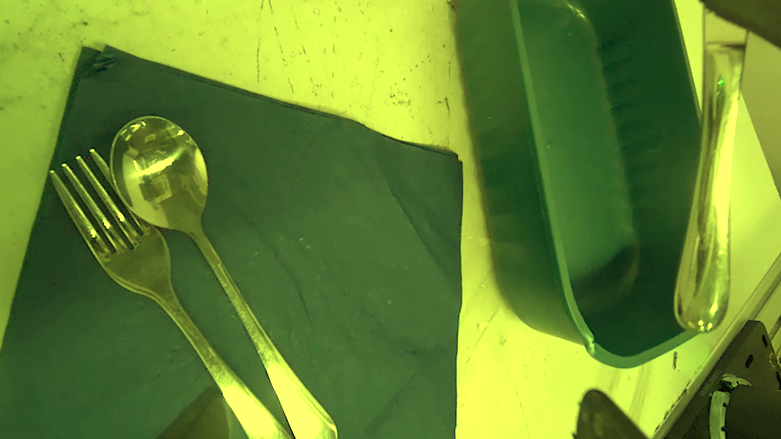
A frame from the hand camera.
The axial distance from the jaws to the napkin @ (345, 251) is 13 cm.
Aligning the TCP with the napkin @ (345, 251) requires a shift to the left.
